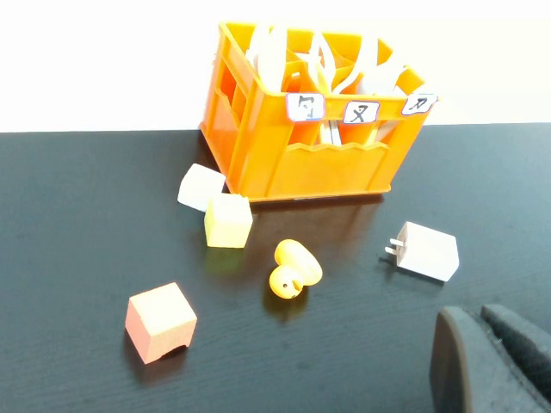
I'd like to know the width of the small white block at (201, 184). 3.6 cm or so.
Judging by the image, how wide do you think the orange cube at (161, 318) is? That'd be about 5.1 cm.
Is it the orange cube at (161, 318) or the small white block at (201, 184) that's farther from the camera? My answer is the small white block.
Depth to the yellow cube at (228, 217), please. 48.7 cm, roughly.
